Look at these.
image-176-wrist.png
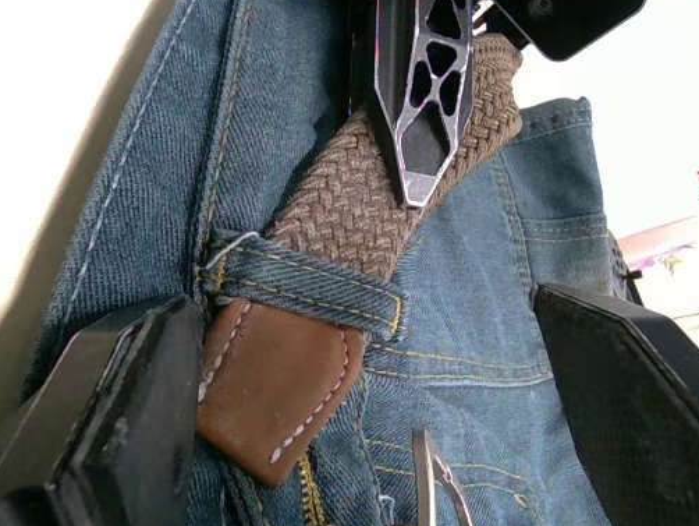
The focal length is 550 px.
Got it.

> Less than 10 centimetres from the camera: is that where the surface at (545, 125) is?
No.
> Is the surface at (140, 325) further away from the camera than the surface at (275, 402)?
No.
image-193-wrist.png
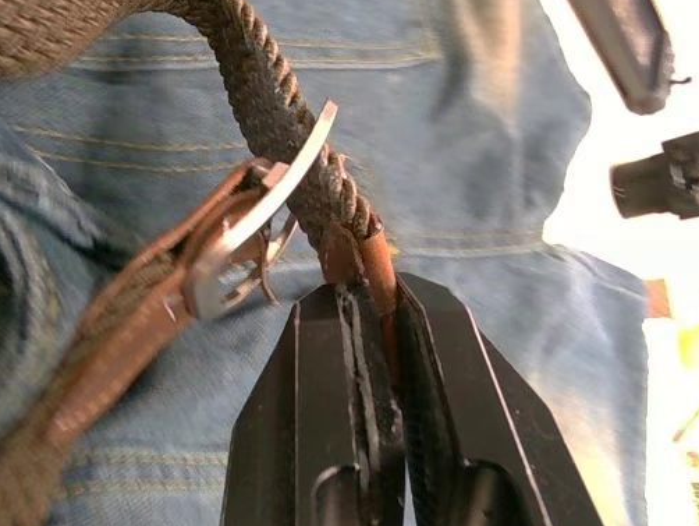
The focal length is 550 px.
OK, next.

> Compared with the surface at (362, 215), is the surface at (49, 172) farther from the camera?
Yes.
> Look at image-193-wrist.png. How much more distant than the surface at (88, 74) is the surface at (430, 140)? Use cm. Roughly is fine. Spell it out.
Eleven centimetres.
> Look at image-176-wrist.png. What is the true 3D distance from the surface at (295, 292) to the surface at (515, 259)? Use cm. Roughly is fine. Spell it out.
Twenty-three centimetres.
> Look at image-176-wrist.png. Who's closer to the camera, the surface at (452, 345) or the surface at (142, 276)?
The surface at (142, 276).
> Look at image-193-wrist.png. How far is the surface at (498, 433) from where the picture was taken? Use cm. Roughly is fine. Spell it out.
Six centimetres.
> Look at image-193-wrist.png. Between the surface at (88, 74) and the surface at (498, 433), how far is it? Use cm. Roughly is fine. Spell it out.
Thirteen centimetres.
